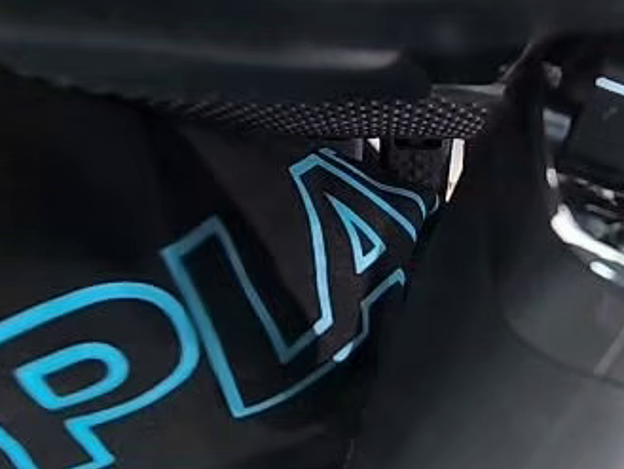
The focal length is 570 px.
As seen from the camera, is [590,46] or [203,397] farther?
[203,397]

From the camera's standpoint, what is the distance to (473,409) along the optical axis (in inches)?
2.85

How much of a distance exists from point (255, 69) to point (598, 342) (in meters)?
0.05

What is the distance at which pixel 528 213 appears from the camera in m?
0.06

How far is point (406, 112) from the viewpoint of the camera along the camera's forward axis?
0.294 ft

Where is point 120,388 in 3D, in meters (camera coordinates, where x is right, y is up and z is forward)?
(-0.027, -0.022, 0.086)

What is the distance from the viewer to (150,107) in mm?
86

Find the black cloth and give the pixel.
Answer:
(44, 395)

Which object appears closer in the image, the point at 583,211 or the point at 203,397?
the point at 583,211

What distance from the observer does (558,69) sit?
6.7cm

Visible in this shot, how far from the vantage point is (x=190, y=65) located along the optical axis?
0.07m

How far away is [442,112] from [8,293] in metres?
0.07

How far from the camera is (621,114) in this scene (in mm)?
61

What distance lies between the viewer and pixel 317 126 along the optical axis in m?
0.09

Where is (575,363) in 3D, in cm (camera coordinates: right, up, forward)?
(3.0, -1.5, 6.2)

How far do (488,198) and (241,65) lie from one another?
0.03 meters

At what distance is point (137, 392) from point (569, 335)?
0.197 feet
